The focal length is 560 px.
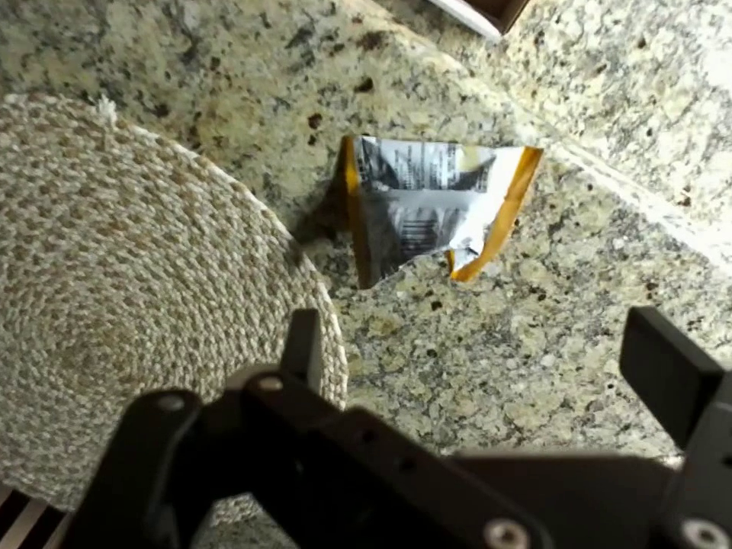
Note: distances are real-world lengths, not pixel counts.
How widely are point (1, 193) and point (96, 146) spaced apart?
80 mm

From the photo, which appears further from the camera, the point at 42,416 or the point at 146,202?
the point at 42,416

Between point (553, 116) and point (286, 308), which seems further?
point (553, 116)

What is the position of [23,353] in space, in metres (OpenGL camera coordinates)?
(-0.260, -0.060, -0.428)

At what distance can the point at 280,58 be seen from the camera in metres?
0.311

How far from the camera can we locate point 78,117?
1.098 ft

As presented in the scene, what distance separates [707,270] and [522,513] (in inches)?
12.96

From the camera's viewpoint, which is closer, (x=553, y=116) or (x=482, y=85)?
(x=482, y=85)

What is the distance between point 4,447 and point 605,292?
496 mm

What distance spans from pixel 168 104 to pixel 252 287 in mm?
125

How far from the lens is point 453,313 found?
1.219ft

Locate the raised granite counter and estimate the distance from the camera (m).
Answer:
(514, 357), 0.382 m

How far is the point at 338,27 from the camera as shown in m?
0.301

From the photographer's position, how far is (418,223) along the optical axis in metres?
0.302

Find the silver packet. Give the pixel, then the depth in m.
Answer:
[415, 202], 0.308 m

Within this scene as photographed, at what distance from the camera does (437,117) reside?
317 mm

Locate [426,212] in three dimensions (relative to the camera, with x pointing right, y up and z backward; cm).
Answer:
(3.3, 3.4, -30.3)

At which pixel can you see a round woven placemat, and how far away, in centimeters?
(71, 268), 38.6 centimeters

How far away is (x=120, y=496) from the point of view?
0.085 meters

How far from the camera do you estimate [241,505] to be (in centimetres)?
48.0
